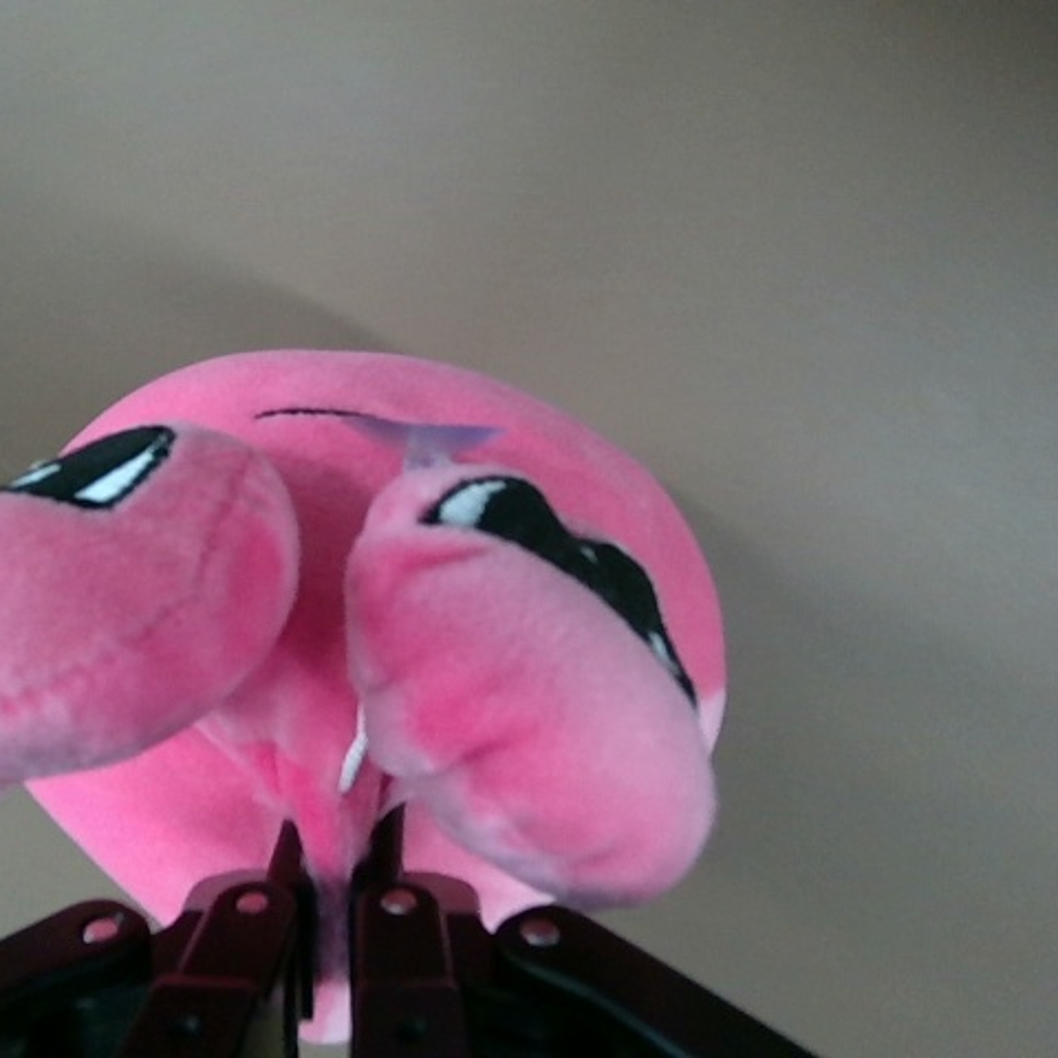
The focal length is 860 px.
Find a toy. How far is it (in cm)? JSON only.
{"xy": [318, 589], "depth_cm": 13.5}
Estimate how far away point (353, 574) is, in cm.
11.0
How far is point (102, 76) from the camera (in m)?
0.287
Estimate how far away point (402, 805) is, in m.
0.140
